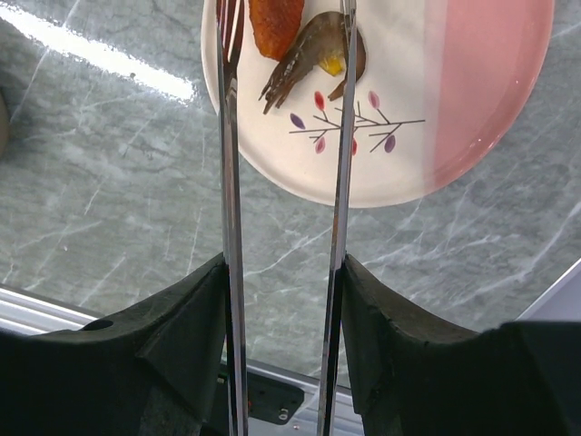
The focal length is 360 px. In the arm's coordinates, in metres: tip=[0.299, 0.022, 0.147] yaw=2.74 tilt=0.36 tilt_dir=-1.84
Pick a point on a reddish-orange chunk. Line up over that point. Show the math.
Reddish-orange chunk: pixel (277, 23)
Spot straight below the gripper: (300, 154)
Gap right in the picture ≈ -0.012 m
Gap up in the picture ≈ 0.085 m
Picture right, in the arm's axes = (cos(yaw), sin(yaw)) = (cos(2.74), sin(2.74)) = (-0.920, 0.391)
Picture up, in the arm's axes = (-sin(yaw), cos(yaw)) = (-0.391, -0.920)
Move = gap right × picture right + gap up × picture up = -0.012 × (-0.920, 0.391) + 0.085 × (-0.391, -0.920) = (-0.022, -0.083) m
New position = tip + move = (0.299, 0.022) + (-0.022, -0.083) = (0.277, -0.061) m
Distance to move = √((-0.022)² + (-0.083)²) = 0.086 m
Lined up before the move (within 0.02 m)? 0.086 ≥ 0.02, so no
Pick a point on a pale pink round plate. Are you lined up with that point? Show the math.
Pale pink round plate: pixel (472, 91)
Spot straight below the gripper: (300, 154)
Gap right in the picture ≈ 0.113 m
Gap up in the picture ≈ 0.045 m
Picture right, in the arm's axes = (cos(yaw), sin(yaw)) = (cos(2.74), sin(2.74)) = (-0.920, 0.391)
Picture up, in the arm's axes = (-sin(yaw), cos(yaw)) = (-0.391, -0.920)
Move = gap right × picture right + gap up × picture up = 0.113 × (-0.920, 0.391) + 0.045 × (-0.391, -0.920) = (-0.122, 0.003) m
New position = tip + move = (0.299, 0.022) + (-0.122, 0.003) = (0.177, 0.025) m
Distance to move = √((-0.122)² + 0.003²) = 0.122 m
Lined up (within 0.02 m)? 0.122 ≥ 0.02, so no
